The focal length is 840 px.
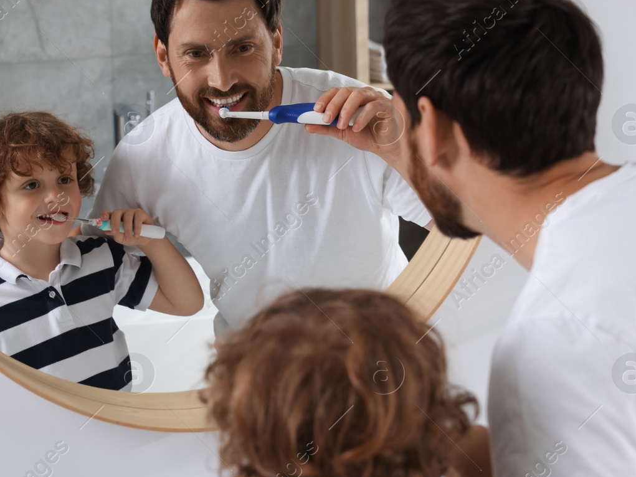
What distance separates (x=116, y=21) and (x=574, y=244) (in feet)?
3.99

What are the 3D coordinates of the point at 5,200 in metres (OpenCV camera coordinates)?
(-0.34, -0.04, 0.90)

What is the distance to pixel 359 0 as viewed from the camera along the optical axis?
5.06ft

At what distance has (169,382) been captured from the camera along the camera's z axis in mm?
1404

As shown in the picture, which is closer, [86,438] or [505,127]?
[505,127]

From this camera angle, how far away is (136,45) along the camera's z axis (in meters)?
1.55

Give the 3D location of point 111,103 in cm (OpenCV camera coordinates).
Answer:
(-38, -25, 153)

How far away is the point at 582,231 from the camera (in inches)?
21.1

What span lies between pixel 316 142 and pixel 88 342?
14.7 inches

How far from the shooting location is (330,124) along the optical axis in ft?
2.85

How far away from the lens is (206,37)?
978 millimetres

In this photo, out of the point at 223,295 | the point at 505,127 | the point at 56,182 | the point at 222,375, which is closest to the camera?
the point at 222,375

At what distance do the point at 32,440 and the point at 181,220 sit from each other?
1.22ft

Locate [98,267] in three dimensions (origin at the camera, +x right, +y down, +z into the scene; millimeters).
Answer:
(-251, 33, 944)

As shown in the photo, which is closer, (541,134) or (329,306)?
(329,306)

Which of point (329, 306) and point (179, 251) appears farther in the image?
point (179, 251)

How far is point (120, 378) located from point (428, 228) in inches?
16.2

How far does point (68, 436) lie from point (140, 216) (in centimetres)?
27

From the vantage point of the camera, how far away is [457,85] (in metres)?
0.56

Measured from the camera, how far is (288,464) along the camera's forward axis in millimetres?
448

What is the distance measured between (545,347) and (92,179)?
0.64 meters

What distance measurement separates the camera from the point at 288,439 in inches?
17.3

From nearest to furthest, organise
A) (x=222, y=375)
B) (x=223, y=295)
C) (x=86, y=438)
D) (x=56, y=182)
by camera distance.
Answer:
(x=222, y=375) → (x=86, y=438) → (x=56, y=182) → (x=223, y=295)
